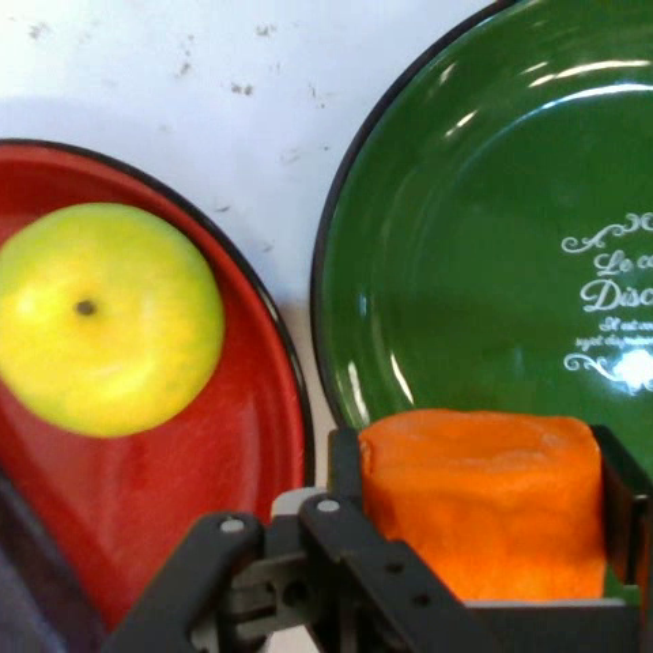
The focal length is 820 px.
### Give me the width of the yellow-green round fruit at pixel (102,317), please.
About 3.1 in.

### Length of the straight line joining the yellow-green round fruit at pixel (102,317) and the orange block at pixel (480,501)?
About 6.2 in.

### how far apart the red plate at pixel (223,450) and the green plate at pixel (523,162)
About 6.4 in.

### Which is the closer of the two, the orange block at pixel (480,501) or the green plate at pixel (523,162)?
The orange block.

